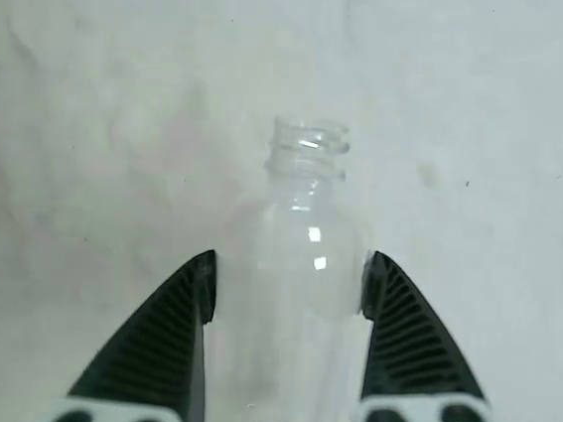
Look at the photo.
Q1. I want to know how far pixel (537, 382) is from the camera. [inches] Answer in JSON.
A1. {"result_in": 7.0}

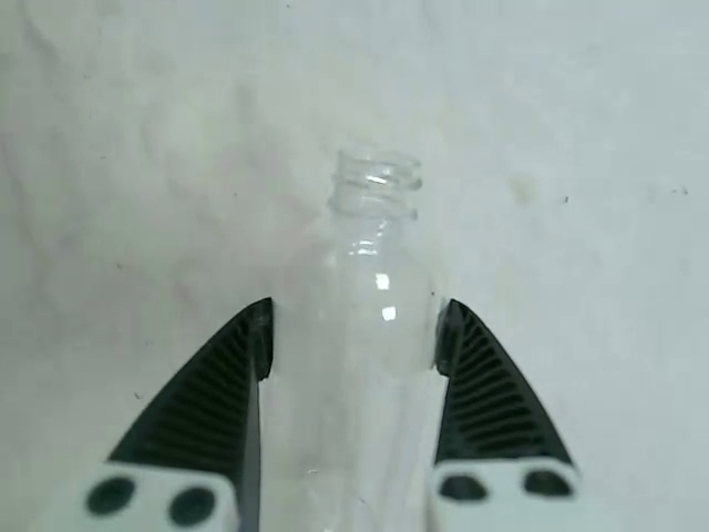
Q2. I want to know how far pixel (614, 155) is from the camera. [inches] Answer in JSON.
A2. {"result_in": 6.9}

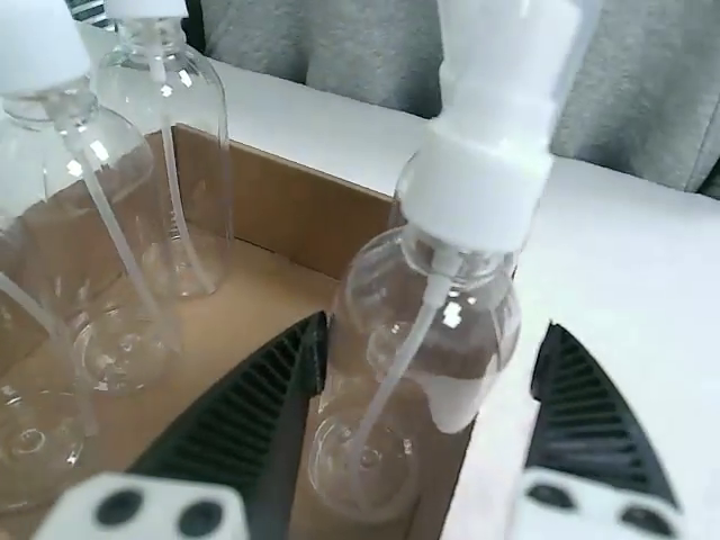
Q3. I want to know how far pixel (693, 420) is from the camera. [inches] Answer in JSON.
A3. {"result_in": 9.6}

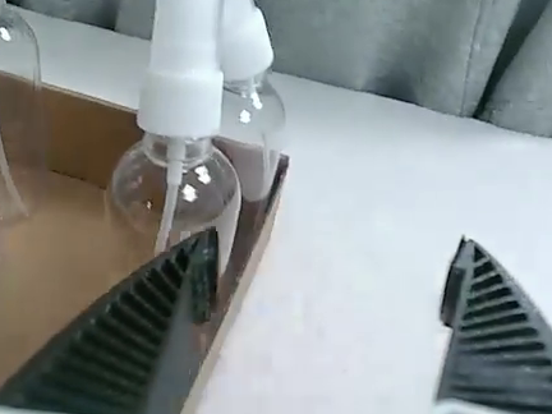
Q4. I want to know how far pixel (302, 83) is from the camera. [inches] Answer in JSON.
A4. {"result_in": 19.2}

